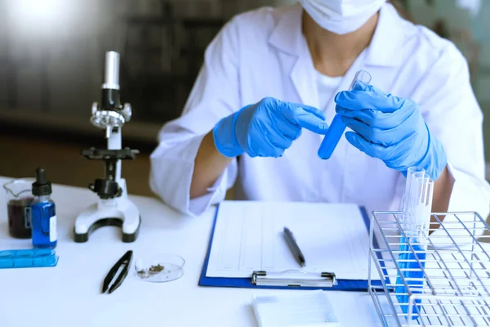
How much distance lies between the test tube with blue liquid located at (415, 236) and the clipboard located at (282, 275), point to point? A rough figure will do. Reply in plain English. The test tube with blue liquid located at (415, 236) and the clipboard located at (282, 275) sit about 0.18 m from each other.
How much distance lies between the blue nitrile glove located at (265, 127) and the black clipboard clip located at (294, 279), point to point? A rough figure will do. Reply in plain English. The blue nitrile glove located at (265, 127) and the black clipboard clip located at (294, 279) sit about 0.22 m from each other.
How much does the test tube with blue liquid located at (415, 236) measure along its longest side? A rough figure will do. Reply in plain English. The longest measurement of the test tube with blue liquid located at (415, 236) is around 0.17 m.
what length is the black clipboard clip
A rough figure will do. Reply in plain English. The true length of the black clipboard clip, not its pixel size, is 0.11 m.
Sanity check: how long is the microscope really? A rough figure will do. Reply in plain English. In real life, the microscope is about 0.27 m long.
